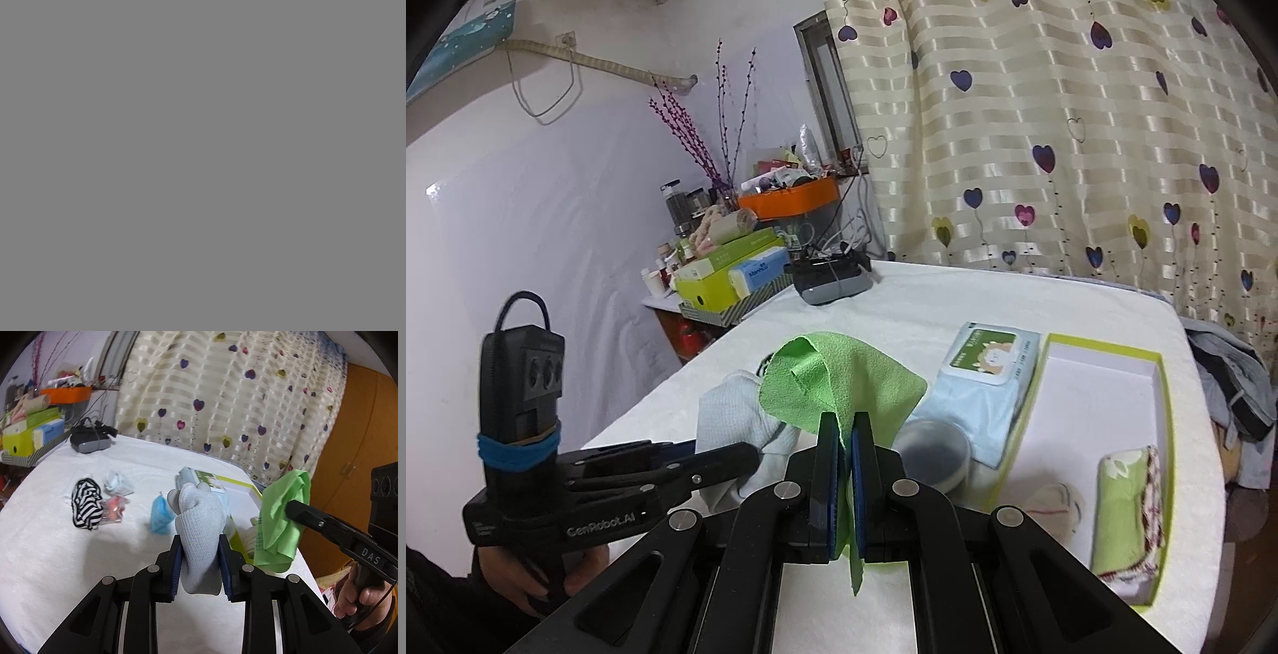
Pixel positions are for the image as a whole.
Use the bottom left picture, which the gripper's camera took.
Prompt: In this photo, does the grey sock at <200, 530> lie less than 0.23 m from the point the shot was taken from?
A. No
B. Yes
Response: B.

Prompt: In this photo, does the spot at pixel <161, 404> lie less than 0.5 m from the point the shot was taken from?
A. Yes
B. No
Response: B.

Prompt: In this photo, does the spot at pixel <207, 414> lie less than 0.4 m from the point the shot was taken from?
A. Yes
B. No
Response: B.

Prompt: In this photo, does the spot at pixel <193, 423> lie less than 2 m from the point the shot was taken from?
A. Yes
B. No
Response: A.

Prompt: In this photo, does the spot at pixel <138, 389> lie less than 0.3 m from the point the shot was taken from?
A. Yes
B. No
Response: B.

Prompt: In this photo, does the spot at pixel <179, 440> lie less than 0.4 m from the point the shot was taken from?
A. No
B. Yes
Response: A.

